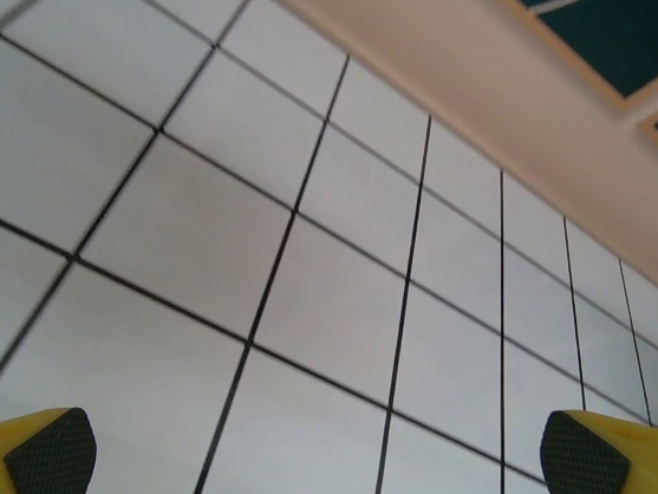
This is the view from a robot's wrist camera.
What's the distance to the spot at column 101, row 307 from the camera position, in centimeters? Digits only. 22
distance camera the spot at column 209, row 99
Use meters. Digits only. 0.32
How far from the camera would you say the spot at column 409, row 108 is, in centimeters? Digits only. 46
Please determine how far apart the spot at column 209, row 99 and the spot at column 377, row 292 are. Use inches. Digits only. 7
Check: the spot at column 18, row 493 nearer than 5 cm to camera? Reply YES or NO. NO.
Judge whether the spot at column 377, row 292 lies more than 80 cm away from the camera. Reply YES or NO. NO.
